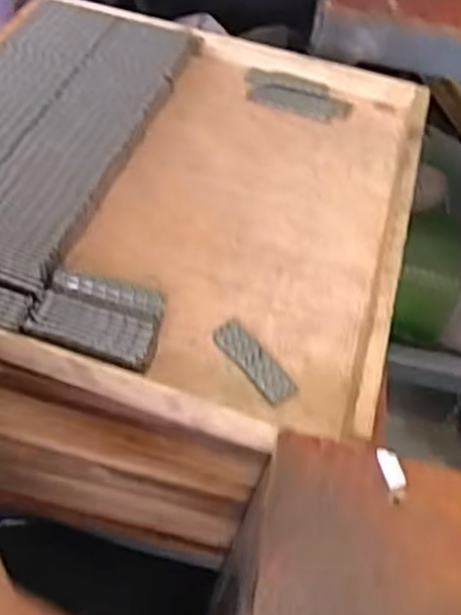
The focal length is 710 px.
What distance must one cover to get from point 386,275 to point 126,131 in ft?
0.76

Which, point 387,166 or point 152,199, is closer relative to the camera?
point 152,199

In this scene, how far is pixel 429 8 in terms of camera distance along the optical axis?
736mm

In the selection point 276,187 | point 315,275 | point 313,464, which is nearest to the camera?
point 313,464

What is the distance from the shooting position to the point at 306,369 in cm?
47.7

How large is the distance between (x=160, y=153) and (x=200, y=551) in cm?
32.7

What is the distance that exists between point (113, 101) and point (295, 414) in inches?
12.33

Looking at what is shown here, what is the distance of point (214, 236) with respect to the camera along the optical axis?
0.54 metres

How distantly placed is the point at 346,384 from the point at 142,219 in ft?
0.64

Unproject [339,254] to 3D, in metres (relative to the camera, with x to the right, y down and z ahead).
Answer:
(0.082, -0.041, 0.544)

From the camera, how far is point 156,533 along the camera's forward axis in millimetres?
586

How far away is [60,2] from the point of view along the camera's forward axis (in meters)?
0.68

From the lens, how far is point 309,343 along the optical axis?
49.0 centimetres

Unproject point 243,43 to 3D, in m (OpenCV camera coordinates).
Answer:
(0.013, -0.258, 0.681)

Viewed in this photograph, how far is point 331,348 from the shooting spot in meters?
0.49

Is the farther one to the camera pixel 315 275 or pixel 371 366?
pixel 315 275

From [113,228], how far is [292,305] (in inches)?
5.75

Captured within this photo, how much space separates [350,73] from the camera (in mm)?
680

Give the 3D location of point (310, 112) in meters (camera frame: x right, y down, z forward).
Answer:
(0.074, -0.181, 0.655)

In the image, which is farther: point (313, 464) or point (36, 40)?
point (36, 40)

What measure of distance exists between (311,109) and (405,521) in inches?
15.82

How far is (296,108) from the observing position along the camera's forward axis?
65.5 centimetres

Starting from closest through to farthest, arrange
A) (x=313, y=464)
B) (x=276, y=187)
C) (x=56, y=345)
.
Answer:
1. (x=313, y=464)
2. (x=56, y=345)
3. (x=276, y=187)
